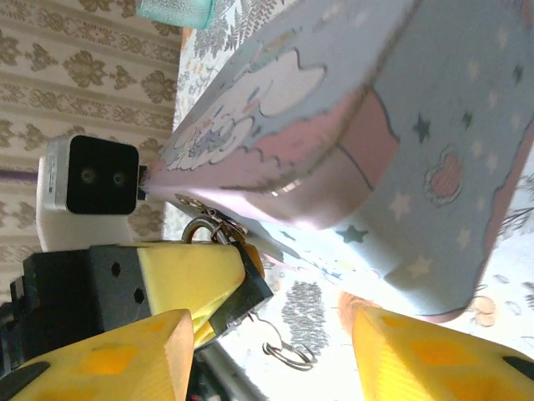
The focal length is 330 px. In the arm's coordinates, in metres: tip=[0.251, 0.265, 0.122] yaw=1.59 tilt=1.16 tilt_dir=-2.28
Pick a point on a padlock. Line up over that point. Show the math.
Padlock: at (243, 296)
Spot straight below the gripper: (479, 300)
Offset right in the image ≈ -0.038 m
Offset up in the image ≈ 0.006 m
Image right, in the arm's axes = (cos(yaw), sin(yaw)) = (cos(1.59), sin(1.59)) = (-0.019, 1.000)
Image up, in the arm's axes = (-sin(yaw), cos(yaw)) = (-1.000, -0.019)
Move = offset right * image right + offset up * image up = -0.038 * (-0.019, 1.000) + 0.006 * (-1.000, -0.019) = (-0.005, -0.038) m
Goal = tip + move = (0.251, 0.265) + (-0.005, -0.038) = (0.246, 0.227) m
Distance to move = sqrt((-0.005)^2 + (-0.038)^2) = 0.038 m
Lined up to begin with (within 0.02 m)? 0.038 >= 0.02, so no
